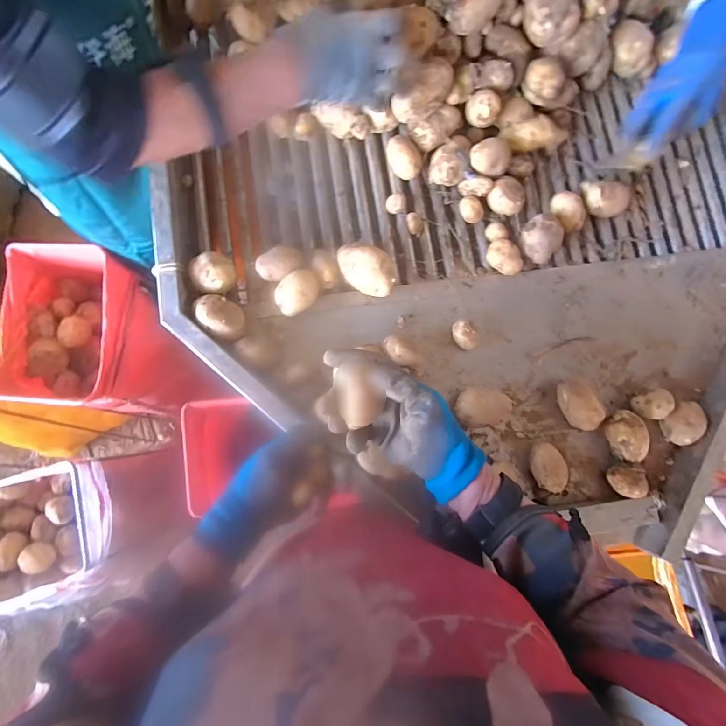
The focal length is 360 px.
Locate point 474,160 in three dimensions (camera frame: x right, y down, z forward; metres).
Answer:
(0.168, -0.304, 0.537)

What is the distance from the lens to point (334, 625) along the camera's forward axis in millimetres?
221

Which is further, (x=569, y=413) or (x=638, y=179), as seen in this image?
(x=638, y=179)

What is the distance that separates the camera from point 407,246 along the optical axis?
568mm

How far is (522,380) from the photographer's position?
55.6 centimetres

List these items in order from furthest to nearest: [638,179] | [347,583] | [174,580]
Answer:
[638,179] > [174,580] > [347,583]

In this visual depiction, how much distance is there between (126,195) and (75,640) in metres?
0.534

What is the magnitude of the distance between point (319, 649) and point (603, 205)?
675 millimetres

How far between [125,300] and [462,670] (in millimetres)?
753

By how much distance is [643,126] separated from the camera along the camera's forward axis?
0.505 meters

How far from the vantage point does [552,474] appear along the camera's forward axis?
0.494 m

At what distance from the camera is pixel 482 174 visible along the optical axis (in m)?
0.539

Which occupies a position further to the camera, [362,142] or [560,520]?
[362,142]

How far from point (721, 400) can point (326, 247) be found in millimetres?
626

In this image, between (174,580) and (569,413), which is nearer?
(174,580)

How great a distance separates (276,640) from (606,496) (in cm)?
52.6

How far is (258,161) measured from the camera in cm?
57.1

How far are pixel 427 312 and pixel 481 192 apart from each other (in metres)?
0.202

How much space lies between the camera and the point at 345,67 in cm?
39.5

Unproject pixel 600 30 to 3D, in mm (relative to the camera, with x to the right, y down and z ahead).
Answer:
(363, -508, 546)

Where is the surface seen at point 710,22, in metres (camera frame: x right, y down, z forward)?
(0.455, -0.445, 0.467)

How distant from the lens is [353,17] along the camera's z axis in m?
0.402

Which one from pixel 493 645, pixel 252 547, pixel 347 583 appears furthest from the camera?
pixel 252 547
